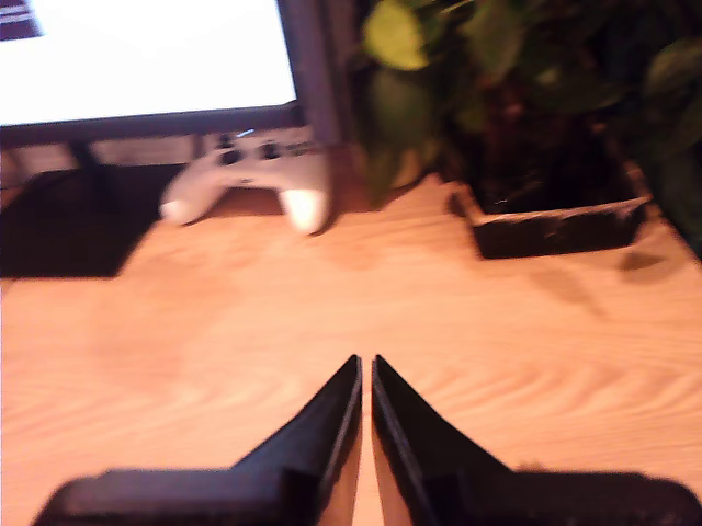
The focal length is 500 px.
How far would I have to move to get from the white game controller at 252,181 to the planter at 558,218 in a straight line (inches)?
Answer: 10.2 in
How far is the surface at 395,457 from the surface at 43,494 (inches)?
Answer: 11.2 in
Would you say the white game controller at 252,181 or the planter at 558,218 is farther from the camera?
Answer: The white game controller
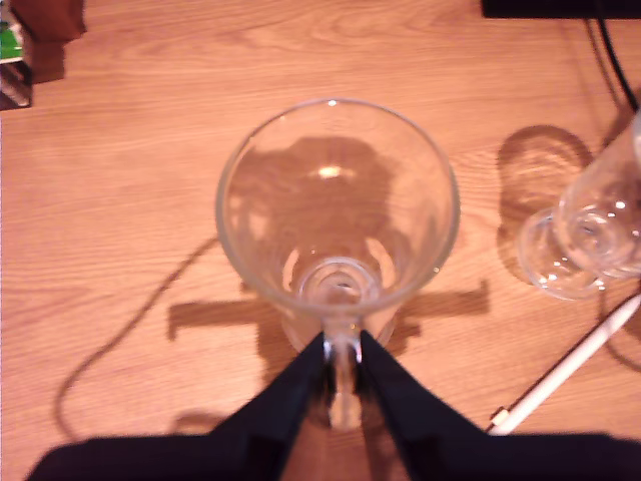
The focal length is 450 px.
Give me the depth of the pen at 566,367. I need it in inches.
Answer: 10.8 in
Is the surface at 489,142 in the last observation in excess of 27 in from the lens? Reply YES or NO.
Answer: NO
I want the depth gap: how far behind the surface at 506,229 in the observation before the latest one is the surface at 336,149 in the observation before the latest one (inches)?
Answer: 7.5 in
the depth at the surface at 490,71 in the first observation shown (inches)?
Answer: 11.0 in
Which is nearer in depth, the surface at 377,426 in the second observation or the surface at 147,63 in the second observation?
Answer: The surface at 377,426 in the second observation
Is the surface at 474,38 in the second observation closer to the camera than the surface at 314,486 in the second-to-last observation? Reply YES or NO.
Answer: NO
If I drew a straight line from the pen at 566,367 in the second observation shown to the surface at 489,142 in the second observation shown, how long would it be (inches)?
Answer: 6.0 in
